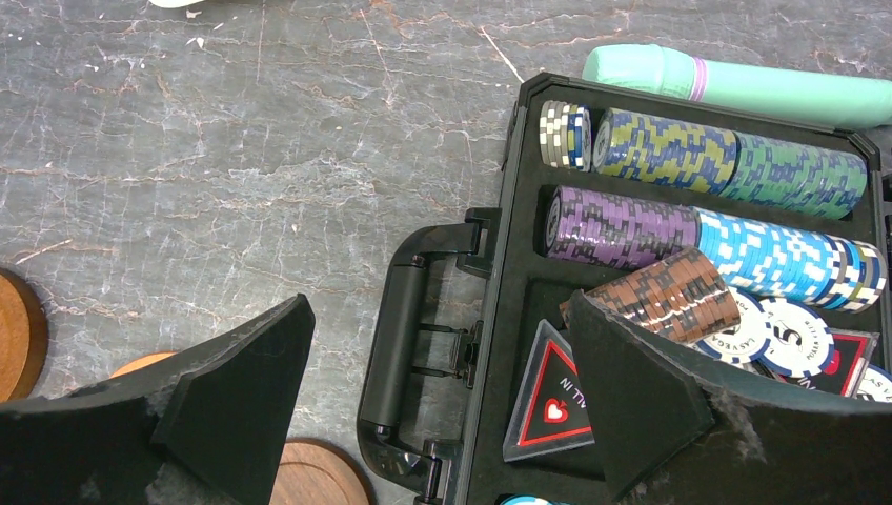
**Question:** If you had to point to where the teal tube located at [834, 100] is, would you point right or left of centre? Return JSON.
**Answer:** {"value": "right"}

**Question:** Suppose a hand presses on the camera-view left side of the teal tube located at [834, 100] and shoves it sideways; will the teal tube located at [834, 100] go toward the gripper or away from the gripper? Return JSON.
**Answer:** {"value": "away from the gripper"}

